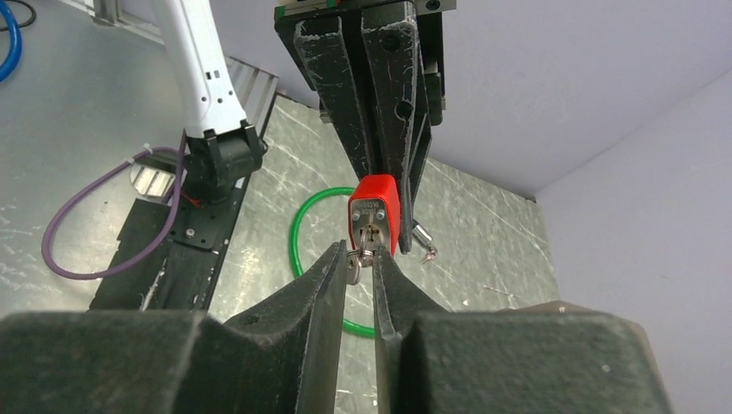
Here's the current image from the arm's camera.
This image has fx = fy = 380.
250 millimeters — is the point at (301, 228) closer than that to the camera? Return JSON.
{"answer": false}
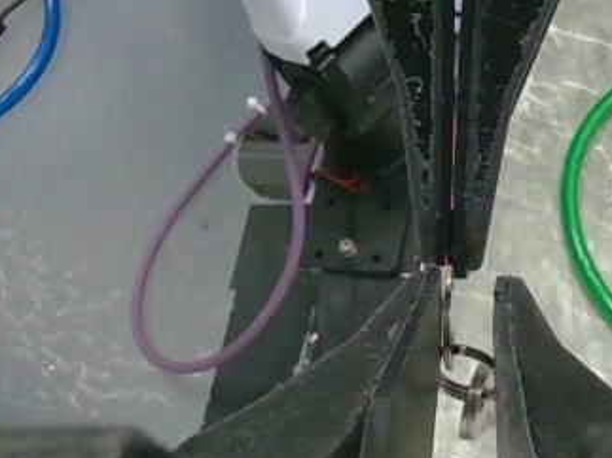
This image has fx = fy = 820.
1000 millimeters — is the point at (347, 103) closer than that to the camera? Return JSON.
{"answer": true}
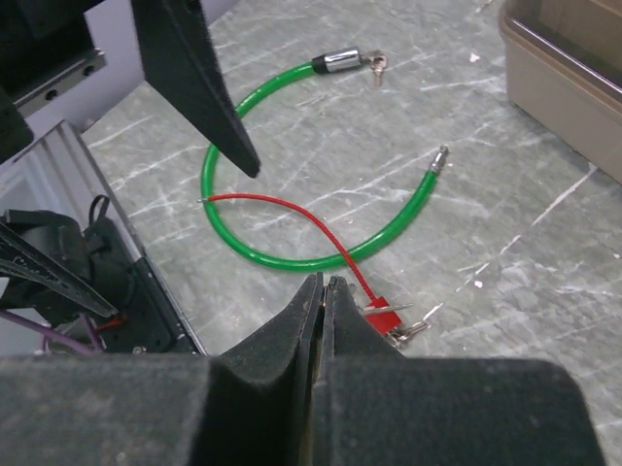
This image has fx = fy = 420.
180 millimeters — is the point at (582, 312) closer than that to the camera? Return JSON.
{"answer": false}
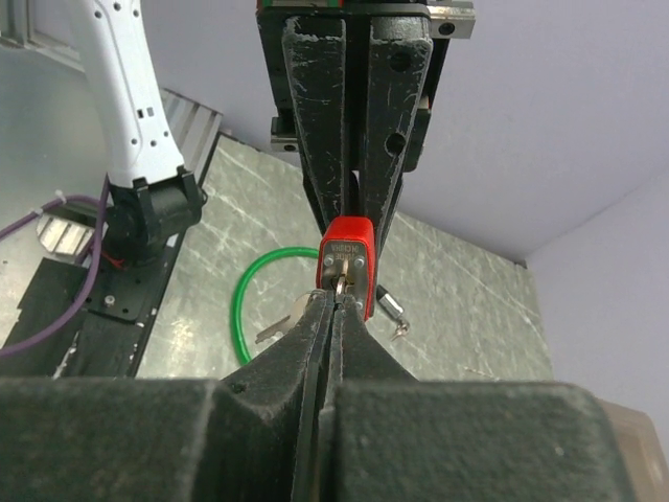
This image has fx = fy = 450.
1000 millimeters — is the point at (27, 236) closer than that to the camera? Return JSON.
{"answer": true}
